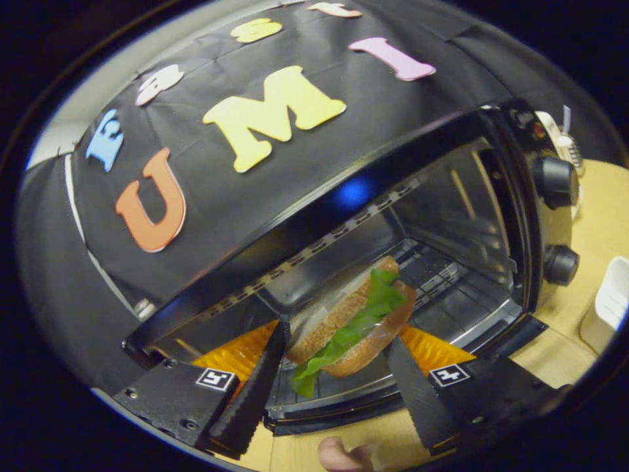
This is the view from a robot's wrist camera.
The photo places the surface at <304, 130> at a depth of 49.5 cm.
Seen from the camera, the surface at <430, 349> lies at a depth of 7.7 cm.
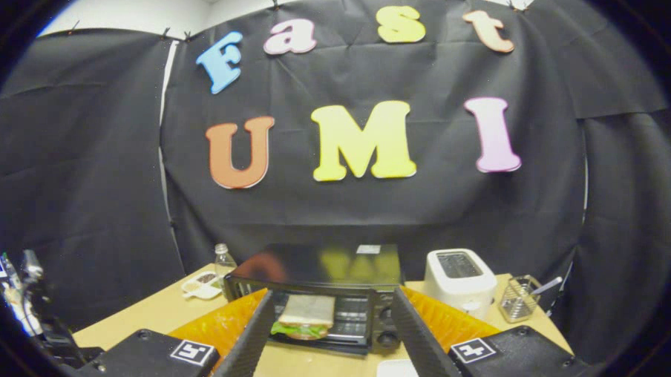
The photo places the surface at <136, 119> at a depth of 76.5 cm.
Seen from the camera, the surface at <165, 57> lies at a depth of 81.4 cm.
